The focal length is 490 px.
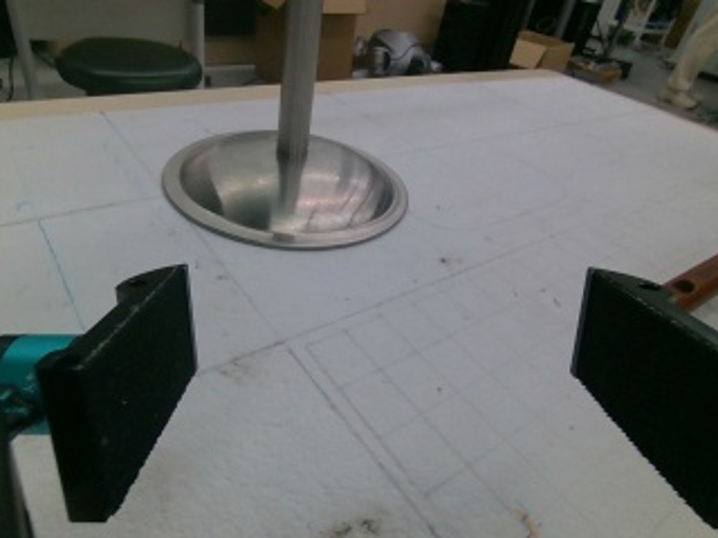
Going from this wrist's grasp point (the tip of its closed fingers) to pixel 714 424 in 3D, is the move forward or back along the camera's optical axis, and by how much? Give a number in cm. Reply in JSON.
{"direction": "back", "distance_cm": 4.4}

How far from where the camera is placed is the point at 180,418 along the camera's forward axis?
0.161m

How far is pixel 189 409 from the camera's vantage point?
0.539 feet

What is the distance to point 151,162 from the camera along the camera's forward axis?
29.8 cm

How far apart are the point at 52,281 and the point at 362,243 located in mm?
148

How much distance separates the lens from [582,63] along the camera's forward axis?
10.243 ft

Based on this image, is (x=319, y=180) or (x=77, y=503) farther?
(x=319, y=180)

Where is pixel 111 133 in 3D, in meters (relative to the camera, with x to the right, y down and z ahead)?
(-0.169, -0.092, 0.323)

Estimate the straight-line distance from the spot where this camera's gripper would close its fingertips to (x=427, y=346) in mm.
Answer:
102

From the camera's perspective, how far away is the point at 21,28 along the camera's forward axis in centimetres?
150.0

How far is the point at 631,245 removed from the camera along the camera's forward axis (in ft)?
1.035

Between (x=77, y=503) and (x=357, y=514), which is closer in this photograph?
(x=77, y=503)

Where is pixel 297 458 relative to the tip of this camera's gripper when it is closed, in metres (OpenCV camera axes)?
(-0.025, 0.054, 0.043)

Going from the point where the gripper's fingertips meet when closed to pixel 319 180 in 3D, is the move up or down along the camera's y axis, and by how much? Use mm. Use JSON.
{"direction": "up", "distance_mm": 62}

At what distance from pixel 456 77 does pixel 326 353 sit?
0.492 metres

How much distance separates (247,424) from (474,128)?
1.196 ft

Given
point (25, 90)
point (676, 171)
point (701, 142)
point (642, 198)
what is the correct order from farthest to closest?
point (25, 90) → point (701, 142) → point (676, 171) → point (642, 198)

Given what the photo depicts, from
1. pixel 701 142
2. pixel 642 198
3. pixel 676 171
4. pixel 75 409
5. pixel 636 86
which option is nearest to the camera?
pixel 75 409

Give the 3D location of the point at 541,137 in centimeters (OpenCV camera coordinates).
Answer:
(16.9, -12.2, 45.9)

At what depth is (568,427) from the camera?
0.615ft

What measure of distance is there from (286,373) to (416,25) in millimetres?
2927

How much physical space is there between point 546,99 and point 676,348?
0.562 metres

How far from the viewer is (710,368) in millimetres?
70

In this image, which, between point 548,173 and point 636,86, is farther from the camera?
point 636,86

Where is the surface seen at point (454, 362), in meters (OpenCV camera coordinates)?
(0.039, 0.039, 0.205)

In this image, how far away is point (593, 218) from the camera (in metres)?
0.336

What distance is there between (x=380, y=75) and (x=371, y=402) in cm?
244.4
